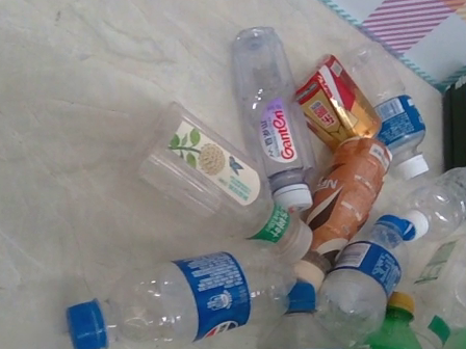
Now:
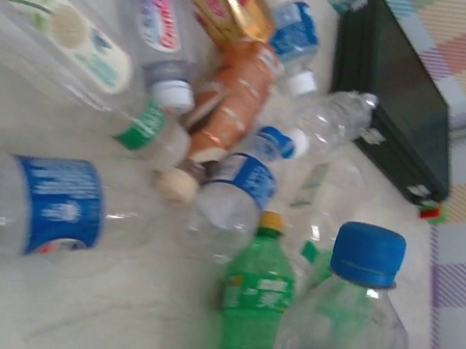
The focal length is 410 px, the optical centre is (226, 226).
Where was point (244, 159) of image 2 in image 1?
[367, 246]
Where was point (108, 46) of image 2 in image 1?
[241, 167]
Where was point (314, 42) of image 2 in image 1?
[421, 128]
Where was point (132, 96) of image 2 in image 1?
[262, 204]
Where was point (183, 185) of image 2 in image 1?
[310, 275]
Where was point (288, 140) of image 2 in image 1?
[408, 223]
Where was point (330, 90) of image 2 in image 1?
[444, 167]
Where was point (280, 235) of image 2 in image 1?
[408, 315]
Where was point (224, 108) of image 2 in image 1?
[341, 202]
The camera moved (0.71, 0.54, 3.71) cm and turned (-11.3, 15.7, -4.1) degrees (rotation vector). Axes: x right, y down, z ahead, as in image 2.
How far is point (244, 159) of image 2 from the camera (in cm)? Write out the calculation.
Match in image 1: (367, 246)
Lens distortion: small
With the camera's turn undone = (367, 246) rotated by (11.3, -15.7, 4.1) degrees = (251, 171)
Disparity in y = 171 - 159 = 12 px
Pixels from centre = 171 - 226 = -55 px
Depth = (focal length · move down - pixels from centre · move ahead) / disparity = (410 · 0.54 - (-55) · 3.71) / 12 = (221.4 - (-204.05)) / 12 = 425.45 / 12 = 35.5 cm
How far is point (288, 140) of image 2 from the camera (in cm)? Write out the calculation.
Match in image 1: (408, 223)
Lens distortion: small
With the camera's turn undone = (408, 223) rotated by (11.3, -15.7, 4.1) degrees = (290, 152)
Disparity in y = 152 - 140 = 12 px
Pixels from centre = 152 - 226 = -74 px
Depth = (focal length · move down - pixels from centre · move ahead) / disparity = (410 · 0.54 - (-74) · 3.71) / 12 = (221.4 - (-274.54)) / 12 = 495.94 / 12 = 41.3 cm
